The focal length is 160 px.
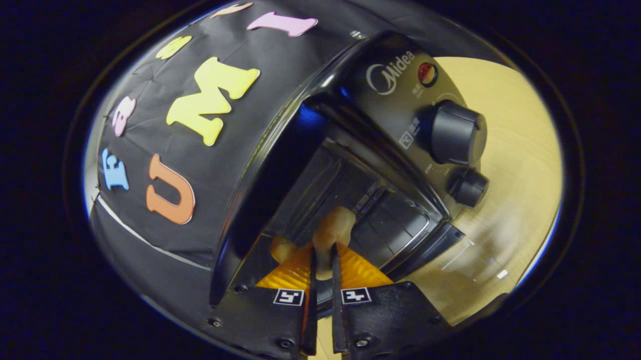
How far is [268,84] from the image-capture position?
0.44 meters

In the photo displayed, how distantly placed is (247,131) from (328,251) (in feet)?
1.76

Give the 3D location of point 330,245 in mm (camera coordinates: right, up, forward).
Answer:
(8, -60, 127)

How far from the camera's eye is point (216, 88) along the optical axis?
39.3 centimetres

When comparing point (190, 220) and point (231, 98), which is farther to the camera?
point (190, 220)

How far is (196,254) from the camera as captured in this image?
506 millimetres

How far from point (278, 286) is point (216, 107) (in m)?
0.64

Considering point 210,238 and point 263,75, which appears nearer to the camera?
point 263,75

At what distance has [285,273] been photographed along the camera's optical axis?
8.9 cm

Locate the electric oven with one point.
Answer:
(400, 95)

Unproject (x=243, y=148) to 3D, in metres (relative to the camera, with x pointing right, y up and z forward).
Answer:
(-0.280, 0.144, 0.520)

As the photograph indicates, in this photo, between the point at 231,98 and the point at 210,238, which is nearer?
the point at 231,98

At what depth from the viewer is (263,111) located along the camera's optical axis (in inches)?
19.00

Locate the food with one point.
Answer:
[331,231]

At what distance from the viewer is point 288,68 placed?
0.42 metres

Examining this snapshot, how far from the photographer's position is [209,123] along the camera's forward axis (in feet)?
1.47

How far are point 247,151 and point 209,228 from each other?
419 millimetres

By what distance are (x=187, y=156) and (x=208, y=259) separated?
533 mm

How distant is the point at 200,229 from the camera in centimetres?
53.1
